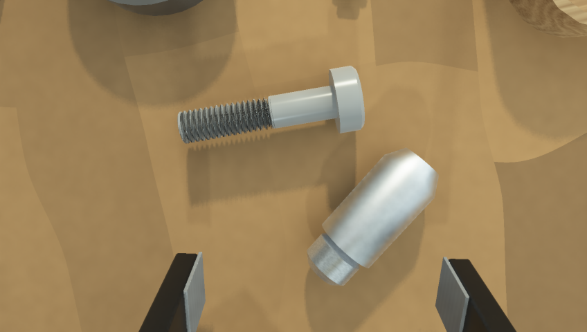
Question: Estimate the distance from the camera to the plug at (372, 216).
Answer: The distance from the camera to the plug at (372, 216) comes out to 14.8 cm.

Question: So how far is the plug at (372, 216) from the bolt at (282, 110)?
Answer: The 3D distance between the plug at (372, 216) and the bolt at (282, 110) comes to 4.8 cm.

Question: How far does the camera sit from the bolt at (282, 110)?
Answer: Seen from the camera, the bolt at (282, 110) lies at a depth of 14.8 cm.

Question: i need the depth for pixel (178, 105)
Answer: The camera sees pixel (178, 105) at a depth of 16.4 cm.

